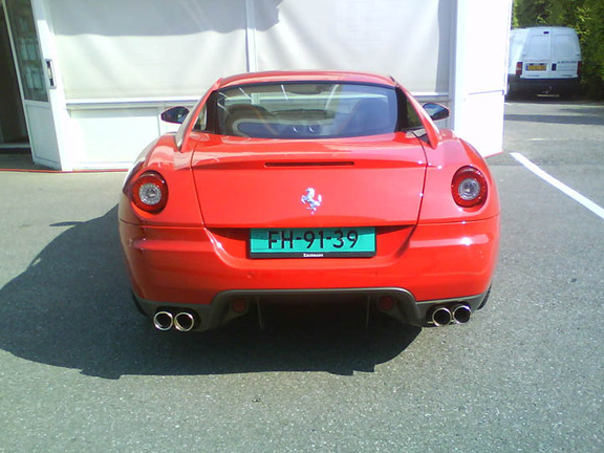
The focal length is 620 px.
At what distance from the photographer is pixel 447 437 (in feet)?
8.00

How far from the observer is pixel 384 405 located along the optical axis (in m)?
2.70

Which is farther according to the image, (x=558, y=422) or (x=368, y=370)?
(x=368, y=370)

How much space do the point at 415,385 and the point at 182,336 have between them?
1332 mm

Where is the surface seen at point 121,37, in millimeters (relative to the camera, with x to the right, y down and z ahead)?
(-2389, -2501, 8176)

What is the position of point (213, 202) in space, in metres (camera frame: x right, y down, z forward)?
(-0.39, -0.10, 2.70)

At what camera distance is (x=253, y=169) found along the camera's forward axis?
9.07 ft

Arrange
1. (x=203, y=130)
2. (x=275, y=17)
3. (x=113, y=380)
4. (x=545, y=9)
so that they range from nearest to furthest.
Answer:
(x=113, y=380) → (x=203, y=130) → (x=275, y=17) → (x=545, y=9)

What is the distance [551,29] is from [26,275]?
61.7ft

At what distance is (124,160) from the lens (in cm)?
849

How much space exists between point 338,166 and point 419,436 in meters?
1.19

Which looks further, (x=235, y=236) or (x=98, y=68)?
(x=98, y=68)

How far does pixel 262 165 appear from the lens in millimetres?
2766

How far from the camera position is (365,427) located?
254 centimetres

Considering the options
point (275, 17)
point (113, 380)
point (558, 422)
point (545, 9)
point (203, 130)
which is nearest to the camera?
point (558, 422)

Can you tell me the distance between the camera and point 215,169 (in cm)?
278

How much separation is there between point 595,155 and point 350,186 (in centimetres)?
716

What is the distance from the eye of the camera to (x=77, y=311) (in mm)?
3795

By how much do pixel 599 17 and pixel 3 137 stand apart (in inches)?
620

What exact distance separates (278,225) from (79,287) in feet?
6.96

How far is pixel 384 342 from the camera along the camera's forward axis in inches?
130

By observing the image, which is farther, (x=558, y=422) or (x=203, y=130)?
(x=203, y=130)

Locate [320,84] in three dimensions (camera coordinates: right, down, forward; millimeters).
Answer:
(114, -880, 3807)
